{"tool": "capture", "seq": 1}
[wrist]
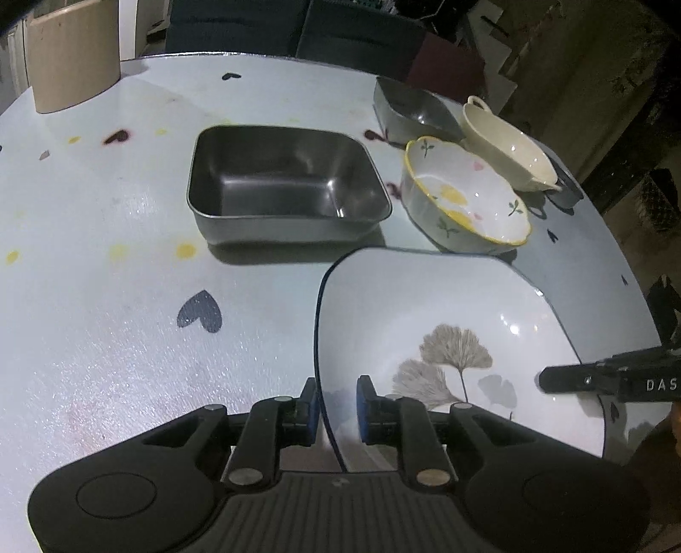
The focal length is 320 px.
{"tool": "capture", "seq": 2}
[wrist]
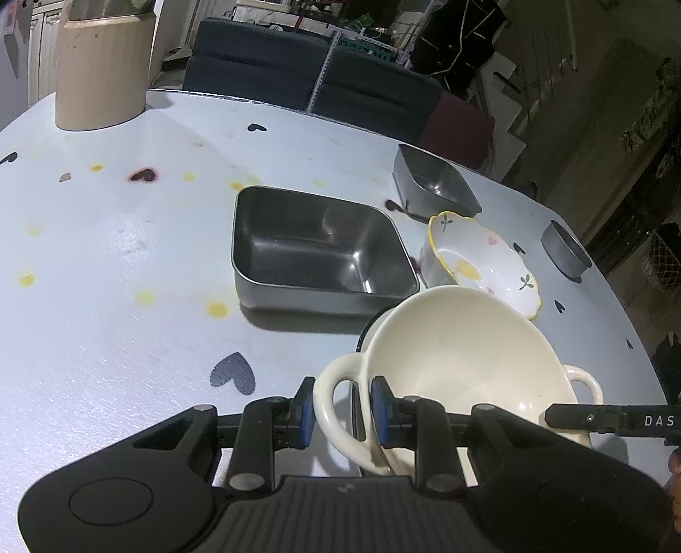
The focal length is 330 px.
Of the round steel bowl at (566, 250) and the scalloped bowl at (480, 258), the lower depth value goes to the scalloped bowl.
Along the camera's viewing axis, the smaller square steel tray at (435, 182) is 0.467 m out.
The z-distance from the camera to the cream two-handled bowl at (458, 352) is 0.204 m.
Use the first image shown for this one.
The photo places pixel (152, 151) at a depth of 0.220 m.
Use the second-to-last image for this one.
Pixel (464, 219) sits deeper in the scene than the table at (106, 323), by 0.134 m.
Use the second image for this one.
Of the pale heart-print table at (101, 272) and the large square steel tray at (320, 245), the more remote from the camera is the large square steel tray.
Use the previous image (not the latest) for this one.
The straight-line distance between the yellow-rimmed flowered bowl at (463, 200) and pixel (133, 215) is 0.302 m.
